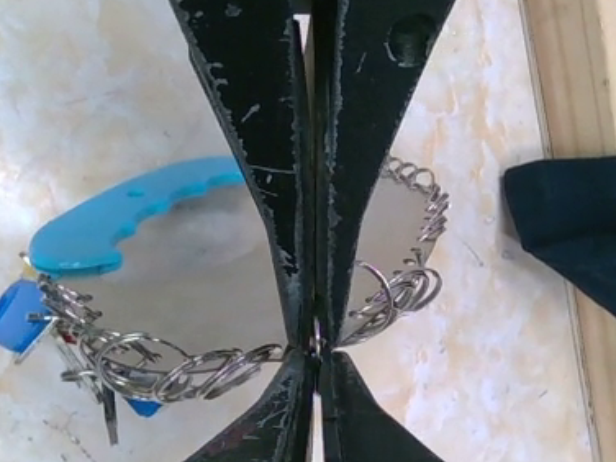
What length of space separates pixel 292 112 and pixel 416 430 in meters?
0.272

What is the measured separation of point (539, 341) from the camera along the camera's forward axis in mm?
377

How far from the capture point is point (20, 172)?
10.02 inches

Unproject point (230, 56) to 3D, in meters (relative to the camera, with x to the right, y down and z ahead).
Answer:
(-0.012, -0.026, 0.099)

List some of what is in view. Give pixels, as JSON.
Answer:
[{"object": "keyring", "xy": [223, 361]}]

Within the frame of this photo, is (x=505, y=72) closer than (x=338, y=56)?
No

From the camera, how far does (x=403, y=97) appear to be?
0.107 m

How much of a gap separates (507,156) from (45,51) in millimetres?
239

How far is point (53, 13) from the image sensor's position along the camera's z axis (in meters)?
0.259

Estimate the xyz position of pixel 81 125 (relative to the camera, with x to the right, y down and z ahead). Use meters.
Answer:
(-0.091, -0.042, 0.264)

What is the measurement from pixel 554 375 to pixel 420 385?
0.101 metres

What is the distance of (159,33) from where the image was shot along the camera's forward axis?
0.277 m

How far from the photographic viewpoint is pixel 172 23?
10.97 inches

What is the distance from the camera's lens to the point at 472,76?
0.349 m

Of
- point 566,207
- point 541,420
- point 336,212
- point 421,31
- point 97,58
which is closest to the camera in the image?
point 421,31

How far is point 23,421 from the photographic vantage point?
0.256 m

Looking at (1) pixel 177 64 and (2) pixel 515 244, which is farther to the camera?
(2) pixel 515 244

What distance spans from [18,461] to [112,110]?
146 millimetres
